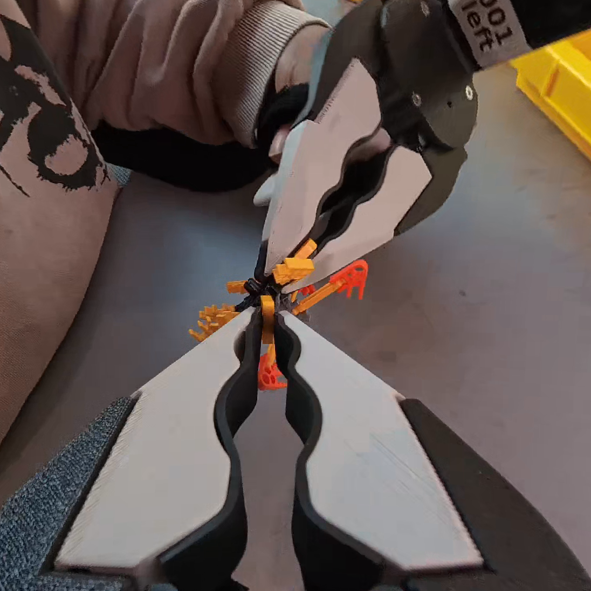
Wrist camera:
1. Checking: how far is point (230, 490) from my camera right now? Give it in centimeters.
7.0 centimeters
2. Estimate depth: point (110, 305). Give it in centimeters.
29.3 centimeters
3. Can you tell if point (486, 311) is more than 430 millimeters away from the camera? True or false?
False
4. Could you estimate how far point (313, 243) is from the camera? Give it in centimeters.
17.4 centimeters
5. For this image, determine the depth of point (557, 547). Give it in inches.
2.5 inches
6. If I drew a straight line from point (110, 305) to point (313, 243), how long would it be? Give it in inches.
7.1 inches
